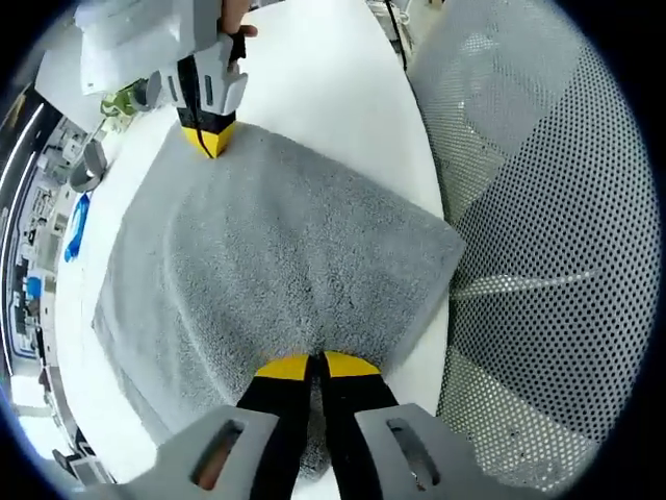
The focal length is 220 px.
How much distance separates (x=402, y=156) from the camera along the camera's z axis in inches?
5.75

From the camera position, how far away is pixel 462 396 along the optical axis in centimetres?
9.1

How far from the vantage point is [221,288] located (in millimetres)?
134

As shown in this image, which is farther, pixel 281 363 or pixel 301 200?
pixel 301 200

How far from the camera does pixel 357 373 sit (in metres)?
0.085

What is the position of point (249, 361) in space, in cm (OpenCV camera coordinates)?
(-4.5, 6.4, 11.2)

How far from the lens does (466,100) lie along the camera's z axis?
12.0 centimetres

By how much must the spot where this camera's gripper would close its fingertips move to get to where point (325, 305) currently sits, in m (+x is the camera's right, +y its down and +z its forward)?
(0.002, -0.020, 0.001)

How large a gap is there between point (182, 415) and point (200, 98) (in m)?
0.236

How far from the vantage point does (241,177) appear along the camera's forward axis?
0.162m

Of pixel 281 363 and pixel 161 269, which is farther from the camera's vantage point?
pixel 161 269

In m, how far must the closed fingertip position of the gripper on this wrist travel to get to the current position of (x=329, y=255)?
0.050

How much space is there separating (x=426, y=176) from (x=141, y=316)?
0.270 metres

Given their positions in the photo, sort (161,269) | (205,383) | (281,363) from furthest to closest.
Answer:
(161,269), (205,383), (281,363)

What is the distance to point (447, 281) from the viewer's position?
11.7 centimetres

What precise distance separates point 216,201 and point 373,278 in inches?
5.31

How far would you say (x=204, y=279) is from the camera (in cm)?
13.8

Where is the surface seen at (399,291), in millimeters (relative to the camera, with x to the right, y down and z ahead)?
(42, 22, 121)

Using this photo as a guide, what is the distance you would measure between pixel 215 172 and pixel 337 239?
0.129m

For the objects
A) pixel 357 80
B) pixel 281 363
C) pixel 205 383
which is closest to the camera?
pixel 281 363

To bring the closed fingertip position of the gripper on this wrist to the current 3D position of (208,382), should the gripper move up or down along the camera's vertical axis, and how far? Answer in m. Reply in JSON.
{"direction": "down", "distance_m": 0.037}

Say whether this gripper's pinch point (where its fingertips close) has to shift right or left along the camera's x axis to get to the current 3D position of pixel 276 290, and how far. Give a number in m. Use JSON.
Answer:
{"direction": "left", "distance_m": 0.028}

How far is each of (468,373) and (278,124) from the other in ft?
0.819

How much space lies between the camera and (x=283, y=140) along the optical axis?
165 millimetres

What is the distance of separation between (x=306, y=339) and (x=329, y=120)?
0.176 metres

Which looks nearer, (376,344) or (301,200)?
(376,344)

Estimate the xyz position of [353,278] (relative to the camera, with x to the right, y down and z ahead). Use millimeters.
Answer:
(16, 15, 127)
